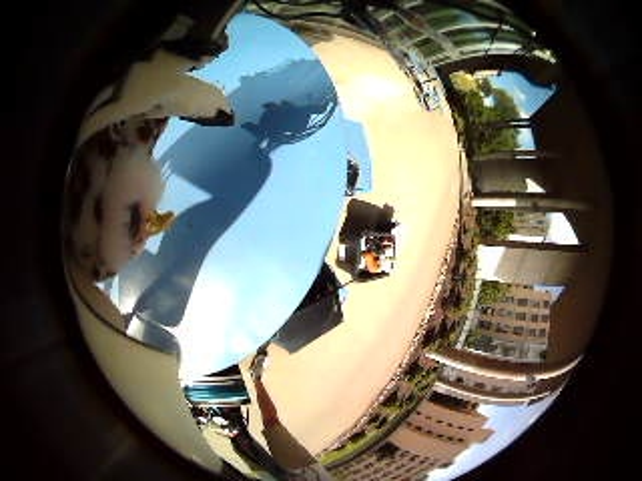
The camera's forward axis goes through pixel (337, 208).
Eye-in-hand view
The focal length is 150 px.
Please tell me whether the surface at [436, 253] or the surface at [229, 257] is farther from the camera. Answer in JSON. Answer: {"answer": "surface at [436, 253]"}
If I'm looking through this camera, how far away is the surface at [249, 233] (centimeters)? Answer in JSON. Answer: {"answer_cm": 25.4}
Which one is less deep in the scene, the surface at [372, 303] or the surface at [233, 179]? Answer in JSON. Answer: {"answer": "surface at [233, 179]"}
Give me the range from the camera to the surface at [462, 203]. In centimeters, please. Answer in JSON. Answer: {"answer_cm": 541.2}
